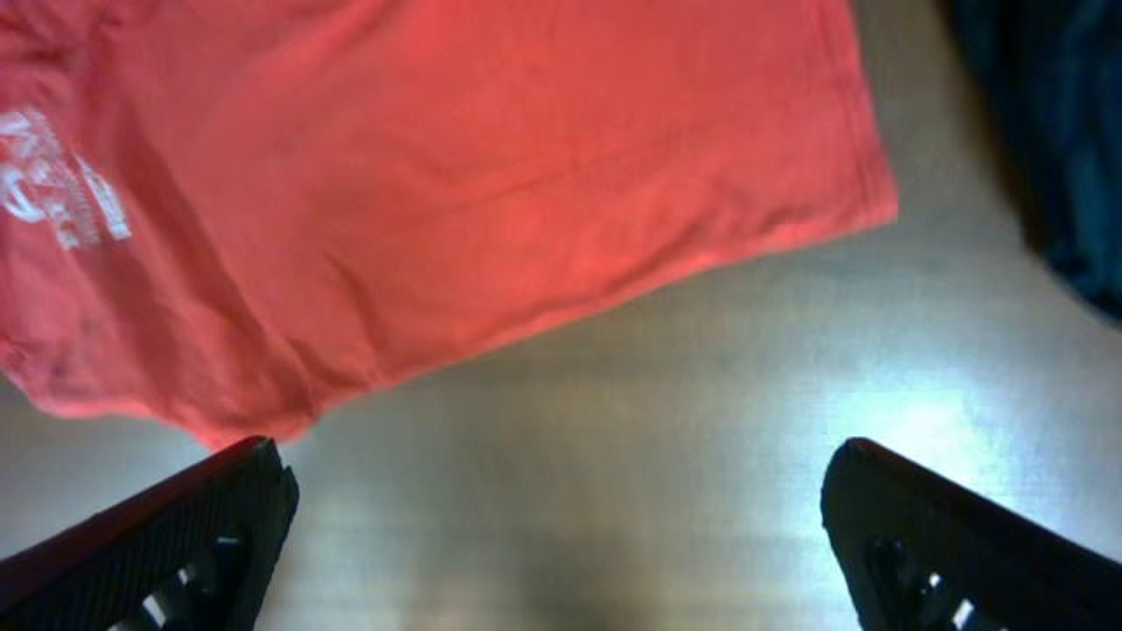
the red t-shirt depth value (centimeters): 40.2
